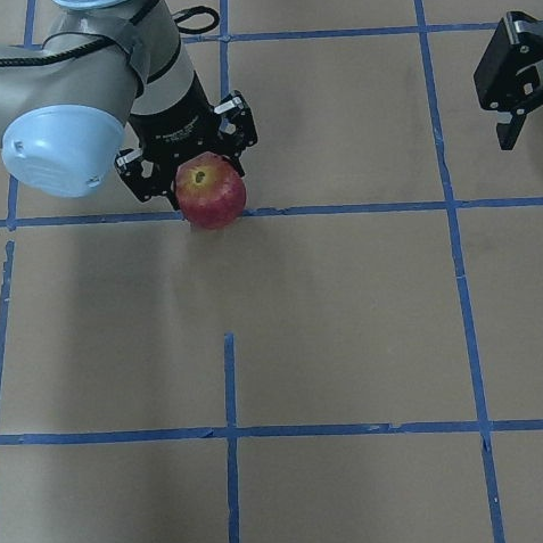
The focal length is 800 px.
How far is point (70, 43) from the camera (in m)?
0.557
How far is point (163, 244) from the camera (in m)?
0.873
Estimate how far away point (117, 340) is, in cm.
83.2
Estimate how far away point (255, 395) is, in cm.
80.0
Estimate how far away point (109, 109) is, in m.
0.550
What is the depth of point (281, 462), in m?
0.771
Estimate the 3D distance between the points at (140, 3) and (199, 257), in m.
0.347
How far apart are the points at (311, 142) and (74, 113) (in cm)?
43.4
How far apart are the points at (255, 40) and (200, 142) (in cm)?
27.9
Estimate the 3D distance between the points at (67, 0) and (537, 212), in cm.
56.6
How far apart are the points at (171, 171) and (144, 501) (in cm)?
31.9
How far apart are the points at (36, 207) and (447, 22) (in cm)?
54.4
